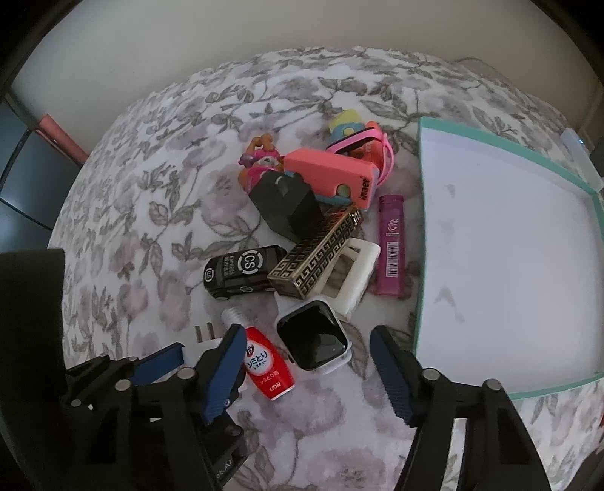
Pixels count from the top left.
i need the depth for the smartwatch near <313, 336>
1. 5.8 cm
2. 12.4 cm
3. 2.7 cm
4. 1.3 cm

2.

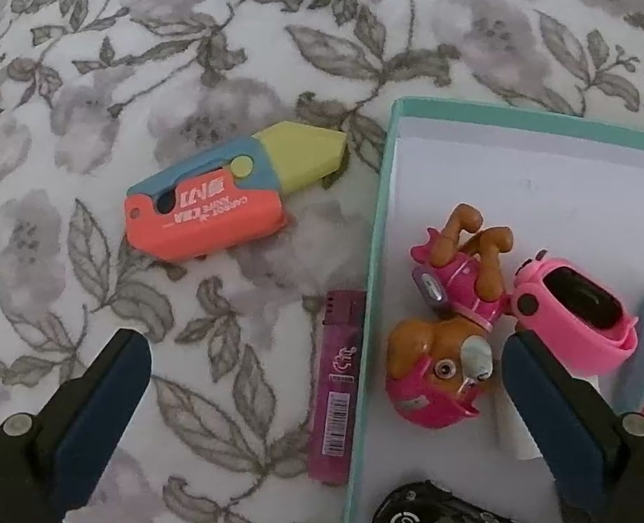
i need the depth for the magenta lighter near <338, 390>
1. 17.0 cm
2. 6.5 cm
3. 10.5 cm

1.

